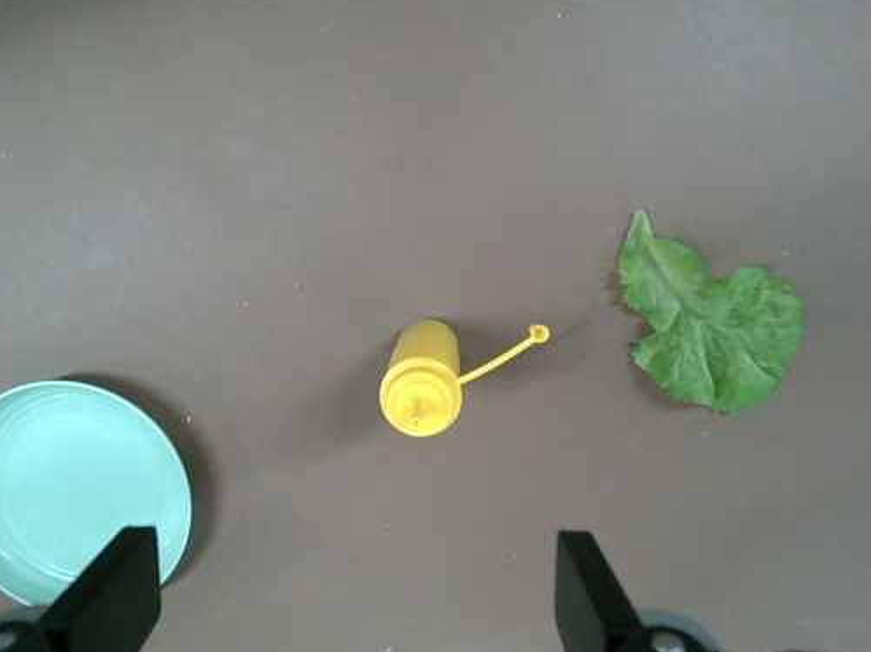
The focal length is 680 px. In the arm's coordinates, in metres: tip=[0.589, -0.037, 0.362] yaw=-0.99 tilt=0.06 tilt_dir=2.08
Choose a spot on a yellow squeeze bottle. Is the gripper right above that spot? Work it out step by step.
Yellow squeeze bottle: at (422, 385)
Spot straight below the gripper: (410, 353)
Gap right in the image ~ 0.008 m
Gap up in the image ~ -0.013 m
Image right, in the arm's axes = (cos(yaw), sin(yaw)) = (cos(-0.99), sin(-0.99)) = (0.549, -0.836)
Image up, in the arm's axes = (-sin(yaw), cos(yaw)) = (0.836, 0.549)
Move = gap right * image right + gap up * image up = 0.008 * (0.549, -0.836) + (-0.013) * (0.836, 0.549) = (-0.006, -0.014) m
New position = tip + move = (0.589, -0.037) + (-0.006, -0.014) = (0.583, -0.051) m
Distance to move = sqrt((-0.006)**2 + (-0.014)**2) = 0.015 m
Lined up (within 0.02 m)? 0.015 < 0.02, so yes
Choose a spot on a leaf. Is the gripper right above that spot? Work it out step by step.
Leaf: at (721, 345)
Spot straight below the gripper: (410, 353)
Gap right in the image ~ 0.229 m
Gap up in the image ~ -0.016 m
Image right, in the arm's axes = (cos(yaw), sin(yaw)) = (cos(-0.99), sin(-0.99)) = (0.549, -0.836)
Image up, in the arm's axes = (-sin(yaw), cos(yaw)) = (0.836, 0.549)
Move = gap right * image right + gap up * image up = 0.229 * (0.549, -0.836) + (-0.016) * (0.836, 0.549) = (0.112, -0.200) m
New position = tip + move = (0.589, -0.037) + (0.112, -0.200) = (0.701, -0.237) m
Distance to move = sqrt(0.112**2 + (-0.200)**2) = 0.229 m
Lined up (within 0.02 m)? 0.229 >= 0.02, so no
